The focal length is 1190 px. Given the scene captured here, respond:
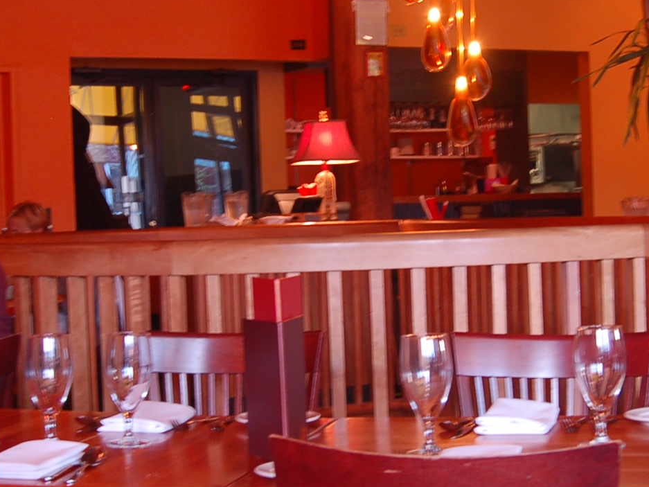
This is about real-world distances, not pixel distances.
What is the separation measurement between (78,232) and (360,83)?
319 centimetres

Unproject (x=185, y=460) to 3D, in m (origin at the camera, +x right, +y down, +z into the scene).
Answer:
(-0.26, 0.41, 2.28)

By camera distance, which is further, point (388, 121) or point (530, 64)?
point (530, 64)

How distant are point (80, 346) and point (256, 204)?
6758mm

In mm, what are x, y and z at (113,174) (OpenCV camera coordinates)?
(-1787, -589, 10139)

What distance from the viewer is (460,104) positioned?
553cm

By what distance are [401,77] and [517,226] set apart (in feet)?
20.5

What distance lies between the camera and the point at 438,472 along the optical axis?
4.92ft

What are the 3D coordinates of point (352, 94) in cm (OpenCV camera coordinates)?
(20, -107, 854)

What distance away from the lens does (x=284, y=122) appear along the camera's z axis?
34.4ft

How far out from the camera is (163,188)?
10303 millimetres

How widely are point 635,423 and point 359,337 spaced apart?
7.37ft

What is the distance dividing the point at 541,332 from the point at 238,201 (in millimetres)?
3715

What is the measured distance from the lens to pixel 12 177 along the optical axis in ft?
28.6

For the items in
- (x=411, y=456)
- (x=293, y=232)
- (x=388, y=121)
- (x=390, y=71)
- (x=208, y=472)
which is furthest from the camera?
(x=390, y=71)

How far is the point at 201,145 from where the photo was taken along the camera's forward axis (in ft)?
33.8

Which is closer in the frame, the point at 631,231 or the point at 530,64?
the point at 631,231

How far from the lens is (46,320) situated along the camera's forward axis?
364 centimetres

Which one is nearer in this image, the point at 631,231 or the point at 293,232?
the point at 631,231

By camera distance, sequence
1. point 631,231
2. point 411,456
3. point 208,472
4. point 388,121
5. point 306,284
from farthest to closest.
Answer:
1. point 388,121
2. point 306,284
3. point 631,231
4. point 208,472
5. point 411,456

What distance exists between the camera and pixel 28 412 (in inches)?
109

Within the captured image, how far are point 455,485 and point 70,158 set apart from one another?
7684 millimetres

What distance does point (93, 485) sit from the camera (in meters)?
2.10
